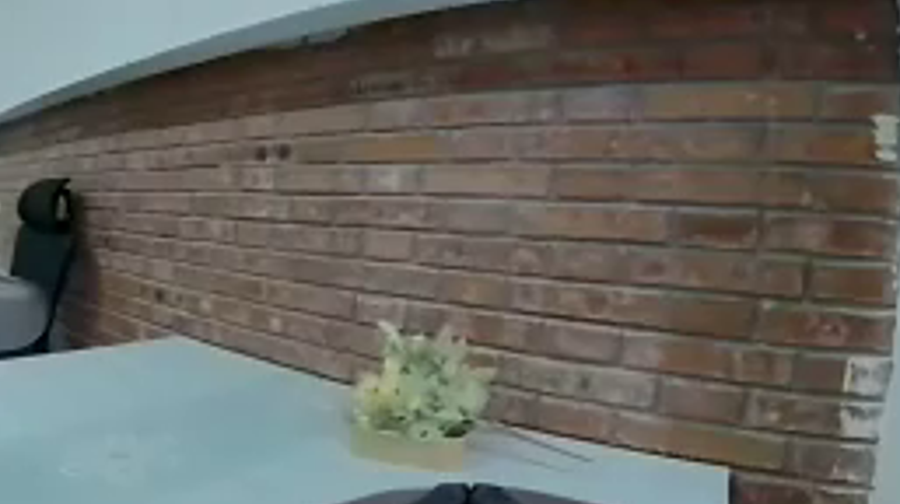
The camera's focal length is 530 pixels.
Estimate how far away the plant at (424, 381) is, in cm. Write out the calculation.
Actual size: about 14.1 cm
Endpoints: (413, 438), (434, 332)
Size in pixels = sqrt((434 - 413)^2 + (438 - 332)^2) = 108 px
Depth = focal length * actual size / size in pixels = 530 * 14.1 / 108 = 69.2 cm
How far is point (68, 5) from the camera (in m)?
1.382
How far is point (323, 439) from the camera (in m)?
0.696
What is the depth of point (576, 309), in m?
0.755
